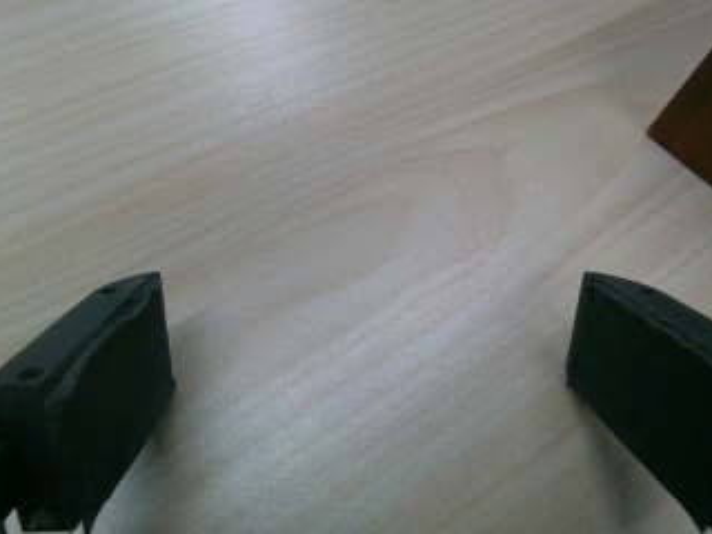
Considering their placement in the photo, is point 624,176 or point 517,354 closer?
point 517,354

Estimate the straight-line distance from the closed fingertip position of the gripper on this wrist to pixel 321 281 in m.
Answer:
0.010

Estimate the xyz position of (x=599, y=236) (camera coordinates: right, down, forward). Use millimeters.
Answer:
(61, -8, 125)

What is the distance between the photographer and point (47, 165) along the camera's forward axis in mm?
126

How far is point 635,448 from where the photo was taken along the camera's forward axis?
0.267ft

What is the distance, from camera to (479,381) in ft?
0.347

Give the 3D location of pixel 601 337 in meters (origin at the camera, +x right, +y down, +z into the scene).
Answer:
(0.043, 0.012, 0.088)

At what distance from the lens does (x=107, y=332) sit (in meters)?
0.066

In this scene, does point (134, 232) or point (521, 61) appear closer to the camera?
point (134, 232)

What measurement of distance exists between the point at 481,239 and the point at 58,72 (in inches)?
5.35

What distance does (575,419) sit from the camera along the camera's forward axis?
103 mm

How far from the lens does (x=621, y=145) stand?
140 mm

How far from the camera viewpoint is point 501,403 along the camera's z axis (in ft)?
0.341

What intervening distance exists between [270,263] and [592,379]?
72mm

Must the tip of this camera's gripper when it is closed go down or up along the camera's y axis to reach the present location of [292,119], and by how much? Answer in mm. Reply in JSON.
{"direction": "up", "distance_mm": 50}

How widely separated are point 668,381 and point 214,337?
0.276 feet

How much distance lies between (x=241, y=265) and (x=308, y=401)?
37mm

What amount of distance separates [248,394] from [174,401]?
0.052ft

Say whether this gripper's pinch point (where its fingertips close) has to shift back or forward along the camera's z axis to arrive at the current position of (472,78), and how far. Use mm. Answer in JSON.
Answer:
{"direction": "forward", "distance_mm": 35}

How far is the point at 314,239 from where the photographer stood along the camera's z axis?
0.120 meters

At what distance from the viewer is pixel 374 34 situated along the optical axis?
157 millimetres

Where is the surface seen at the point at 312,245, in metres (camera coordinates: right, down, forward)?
(-0.011, -0.005, 0.119)

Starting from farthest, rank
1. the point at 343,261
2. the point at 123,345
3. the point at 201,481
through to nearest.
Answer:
the point at 343,261 > the point at 201,481 > the point at 123,345

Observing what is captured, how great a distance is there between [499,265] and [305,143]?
61 millimetres

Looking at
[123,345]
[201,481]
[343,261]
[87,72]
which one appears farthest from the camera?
[87,72]

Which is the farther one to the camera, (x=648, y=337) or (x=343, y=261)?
(x=343, y=261)

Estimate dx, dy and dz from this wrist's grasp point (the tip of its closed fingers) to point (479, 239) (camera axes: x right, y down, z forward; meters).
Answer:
(0.029, -0.014, 0.009)
